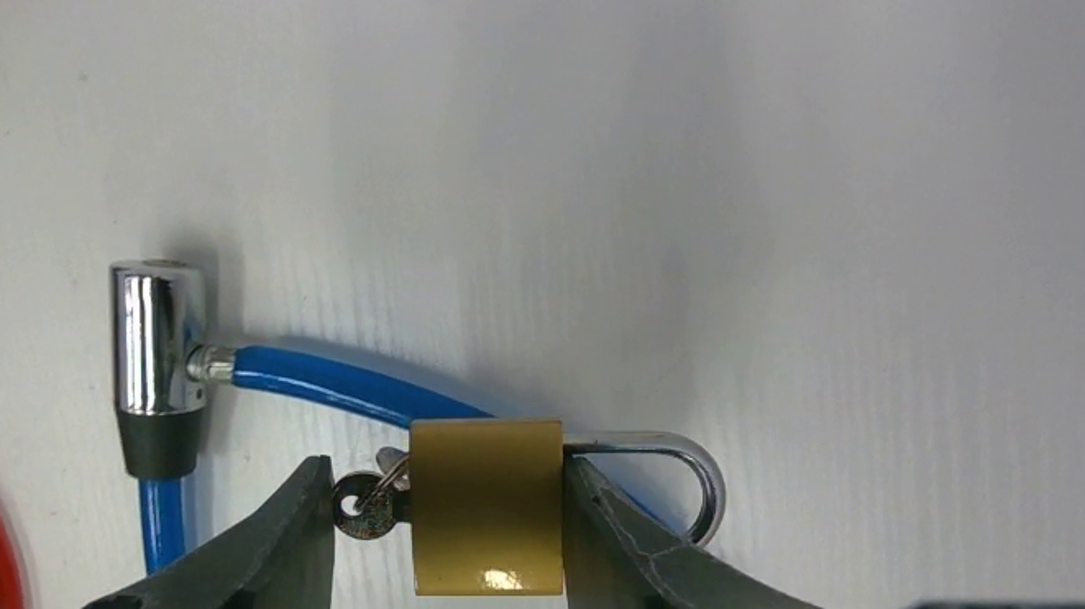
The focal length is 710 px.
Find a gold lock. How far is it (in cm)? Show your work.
Pixel: (486, 462)
Edge pixels: (486, 419), (486, 595)
Apparent size = 595 - 419 = 176 px
True size ≈ 3.7 cm
Depth = focal length · true size / apparent size = 710 · 3.7 / 176 = 14.9 cm
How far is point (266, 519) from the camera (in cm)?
10.7
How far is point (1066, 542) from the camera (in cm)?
17.2
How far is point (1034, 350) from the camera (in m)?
0.165
